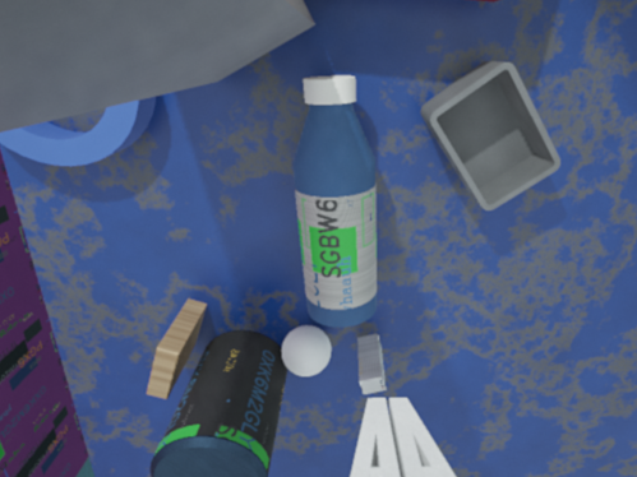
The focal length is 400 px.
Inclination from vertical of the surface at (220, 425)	0 deg
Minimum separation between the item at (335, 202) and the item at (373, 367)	4.8 centimetres
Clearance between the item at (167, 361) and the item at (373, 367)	12.9 centimetres
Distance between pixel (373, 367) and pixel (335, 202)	14.3 centimetres
